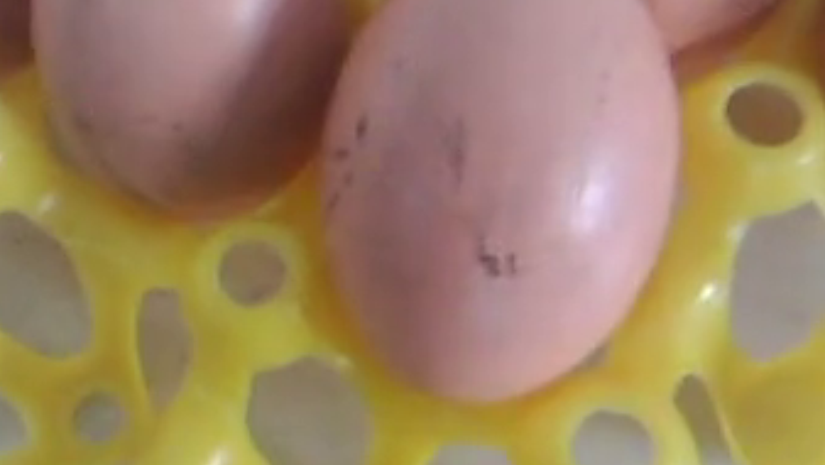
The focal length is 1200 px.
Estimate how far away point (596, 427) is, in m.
0.152
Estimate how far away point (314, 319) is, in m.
0.160
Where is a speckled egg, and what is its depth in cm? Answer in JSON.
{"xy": [503, 162], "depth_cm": 13.3}
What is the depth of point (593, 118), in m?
0.132
